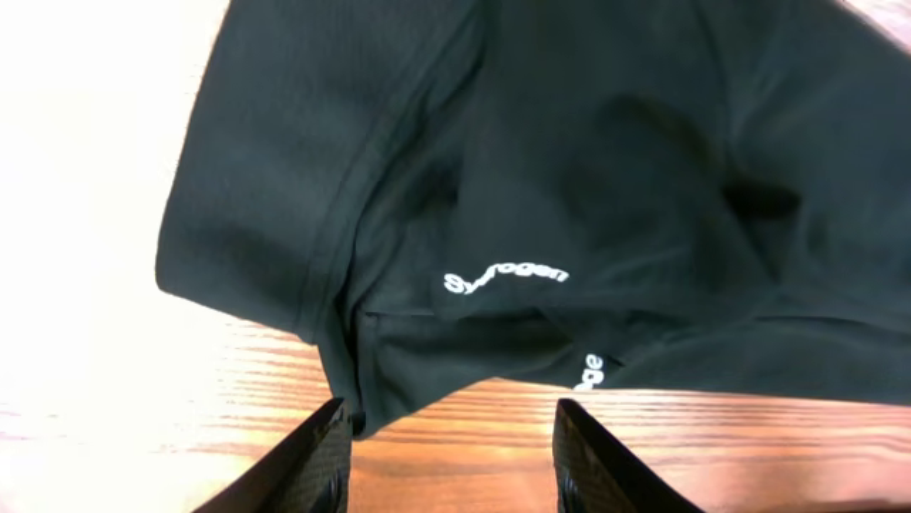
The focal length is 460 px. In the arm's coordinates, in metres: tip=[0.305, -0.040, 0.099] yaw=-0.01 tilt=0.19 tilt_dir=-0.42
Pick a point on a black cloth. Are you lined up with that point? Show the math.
Black cloth: at (567, 193)
Where the gripper would land: (408, 201)
Gap right in the image ≈ 0.070 m
Gap up in the image ≈ -0.001 m
Image right, in the arm's axes = (cos(yaw), sin(yaw)) = (cos(-0.01), sin(-0.01)) = (1.000, -0.010)
Image up, in the arm's axes = (-sin(yaw), cos(yaw)) = (0.010, 1.000)
Move = gap right × image right + gap up × image up = 0.070 × (1.000, -0.010) + (-0.001) × (0.010, 1.000) = (0.070, -0.002) m
New position = tip + move = (0.305, -0.040) + (0.070, -0.002) = (0.375, -0.042) m
Distance to move = √(0.070² + (-0.002)²) = 0.070 m
Lined up (within 0.02 m)? 0.070 ≥ 0.02, so no
